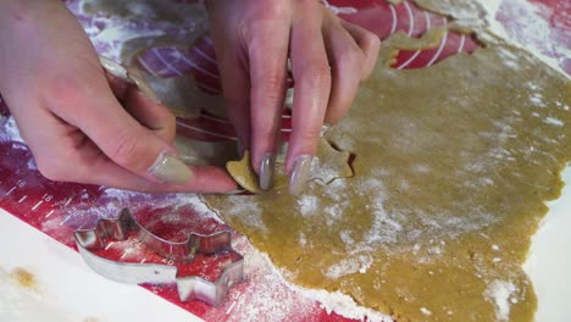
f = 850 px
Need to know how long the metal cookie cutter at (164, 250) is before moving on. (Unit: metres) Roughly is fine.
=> 0.08 m.
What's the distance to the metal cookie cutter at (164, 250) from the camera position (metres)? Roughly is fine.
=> 0.40 m.
